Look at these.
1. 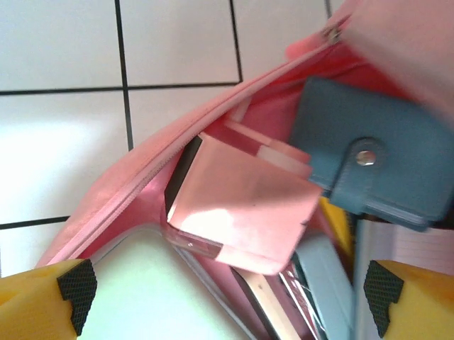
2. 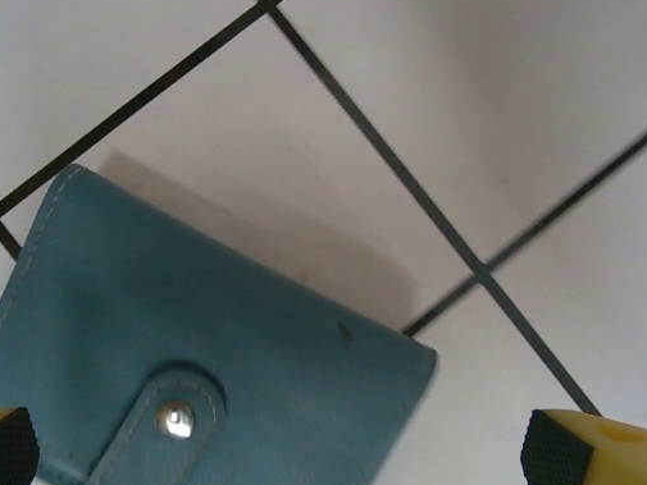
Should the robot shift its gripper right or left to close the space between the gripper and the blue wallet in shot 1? right
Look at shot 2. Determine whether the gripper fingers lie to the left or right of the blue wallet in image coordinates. right
